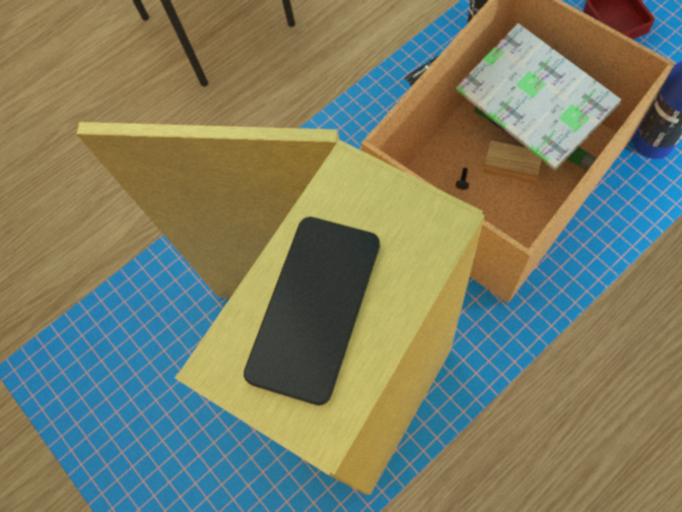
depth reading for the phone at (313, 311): 58 centimetres
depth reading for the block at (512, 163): 117 centimetres
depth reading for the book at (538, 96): 108 centimetres
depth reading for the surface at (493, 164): 118 centimetres
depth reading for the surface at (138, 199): 81 centimetres
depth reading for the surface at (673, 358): 186 centimetres
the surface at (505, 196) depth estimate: 119 centimetres
